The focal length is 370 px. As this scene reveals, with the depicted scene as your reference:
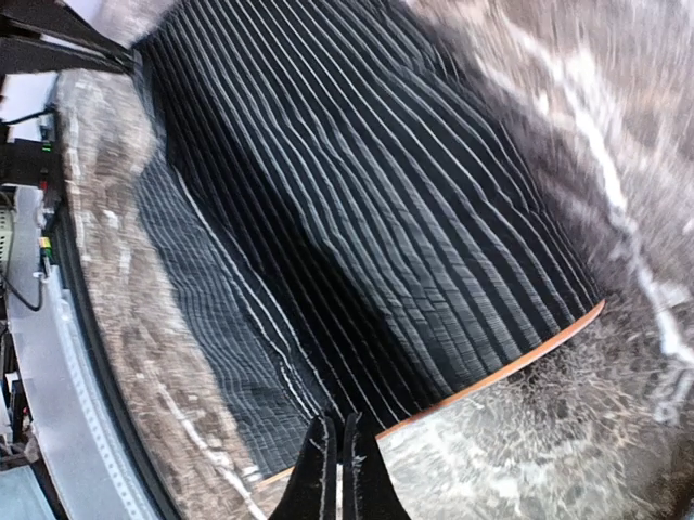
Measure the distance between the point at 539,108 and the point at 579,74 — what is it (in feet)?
0.075

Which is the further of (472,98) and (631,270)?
(472,98)

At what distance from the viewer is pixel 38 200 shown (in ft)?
1.350

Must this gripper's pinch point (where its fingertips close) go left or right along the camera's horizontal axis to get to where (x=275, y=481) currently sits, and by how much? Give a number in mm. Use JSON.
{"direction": "left", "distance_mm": 34}

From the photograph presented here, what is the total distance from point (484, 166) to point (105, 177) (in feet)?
1.047

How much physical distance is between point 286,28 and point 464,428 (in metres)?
0.210

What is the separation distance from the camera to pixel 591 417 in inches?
4.12

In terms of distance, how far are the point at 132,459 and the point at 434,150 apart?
348 mm

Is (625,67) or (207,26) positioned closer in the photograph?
(625,67)

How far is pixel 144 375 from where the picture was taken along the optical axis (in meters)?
0.250

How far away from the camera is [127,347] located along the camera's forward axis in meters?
0.264

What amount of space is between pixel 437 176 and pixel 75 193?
0.395 metres

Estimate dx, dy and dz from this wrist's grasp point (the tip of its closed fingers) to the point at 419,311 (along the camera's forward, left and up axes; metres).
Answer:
(0.039, -0.030, 0.033)

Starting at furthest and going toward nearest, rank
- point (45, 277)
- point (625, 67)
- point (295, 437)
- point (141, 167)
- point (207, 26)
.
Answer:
point (45, 277) > point (141, 167) > point (207, 26) > point (295, 437) > point (625, 67)

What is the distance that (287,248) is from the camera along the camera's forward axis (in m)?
0.166

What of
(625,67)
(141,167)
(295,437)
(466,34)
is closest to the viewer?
(625,67)

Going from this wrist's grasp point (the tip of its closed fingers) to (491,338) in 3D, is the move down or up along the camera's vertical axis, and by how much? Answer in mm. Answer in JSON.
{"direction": "up", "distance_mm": 25}

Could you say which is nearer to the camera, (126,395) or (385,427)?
(385,427)

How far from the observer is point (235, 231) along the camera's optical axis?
18.1 centimetres

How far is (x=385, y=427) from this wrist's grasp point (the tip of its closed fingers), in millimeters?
42

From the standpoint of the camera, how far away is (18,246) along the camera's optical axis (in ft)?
1.701

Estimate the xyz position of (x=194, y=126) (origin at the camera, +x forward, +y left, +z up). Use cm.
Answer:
(20.1, 8.5, 8.0)

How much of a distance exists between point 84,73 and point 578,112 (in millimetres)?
530

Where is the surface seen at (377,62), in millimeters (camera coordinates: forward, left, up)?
(147, -18, 87)

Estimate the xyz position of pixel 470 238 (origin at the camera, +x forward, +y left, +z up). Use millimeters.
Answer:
(125, -47, 7)

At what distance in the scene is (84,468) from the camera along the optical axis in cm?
35.1

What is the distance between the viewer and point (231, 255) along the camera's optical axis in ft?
0.598
